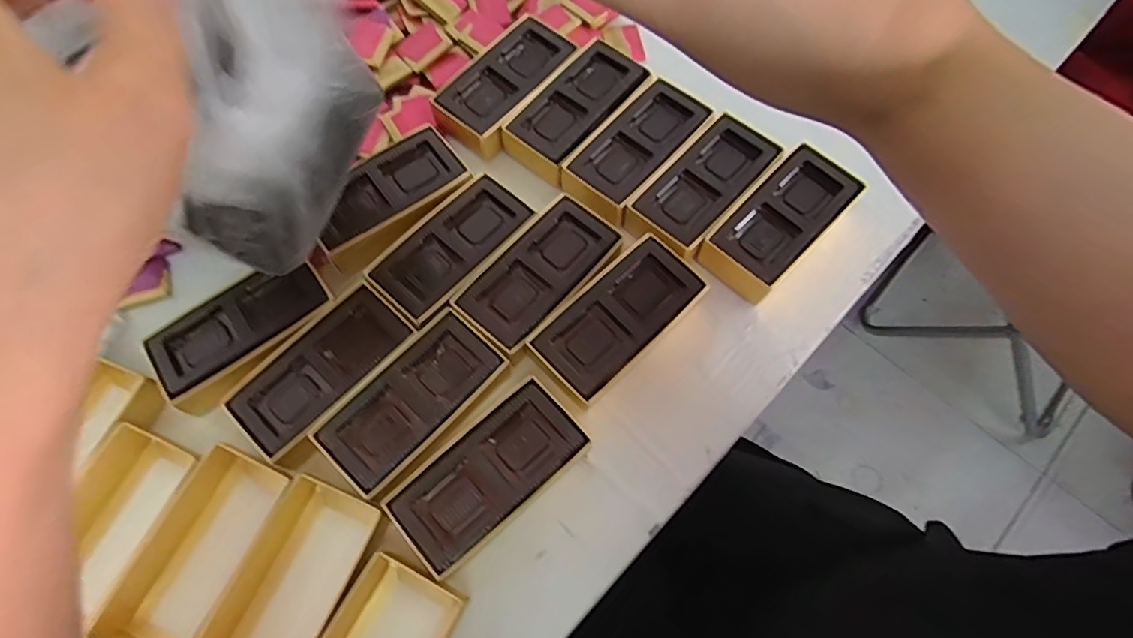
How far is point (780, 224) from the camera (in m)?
0.401
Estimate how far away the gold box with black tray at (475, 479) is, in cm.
35.2
